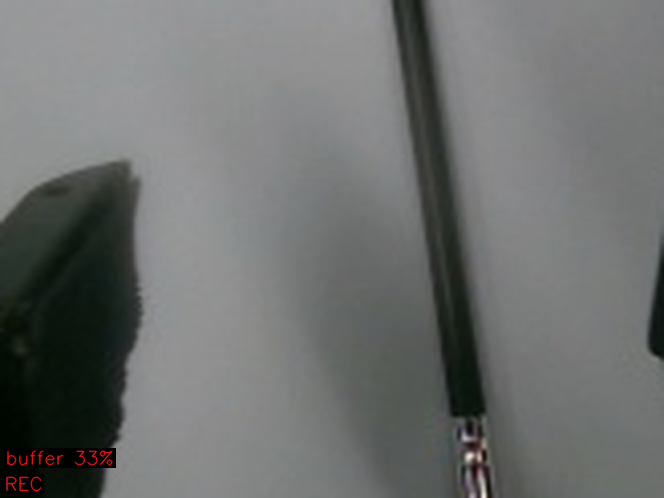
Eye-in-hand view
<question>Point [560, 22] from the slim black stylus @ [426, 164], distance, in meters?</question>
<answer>About 0.035 metres.</answer>
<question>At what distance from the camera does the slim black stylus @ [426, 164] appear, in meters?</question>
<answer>About 0.153 metres.</answer>
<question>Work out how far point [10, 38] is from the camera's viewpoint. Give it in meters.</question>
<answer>About 0.167 metres.</answer>
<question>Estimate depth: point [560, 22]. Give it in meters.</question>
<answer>About 0.155 metres.</answer>
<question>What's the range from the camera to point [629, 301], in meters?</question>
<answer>About 0.149 metres.</answer>
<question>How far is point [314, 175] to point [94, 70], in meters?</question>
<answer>About 0.047 metres.</answer>
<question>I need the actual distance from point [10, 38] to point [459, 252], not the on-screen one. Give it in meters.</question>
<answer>About 0.096 metres.</answer>
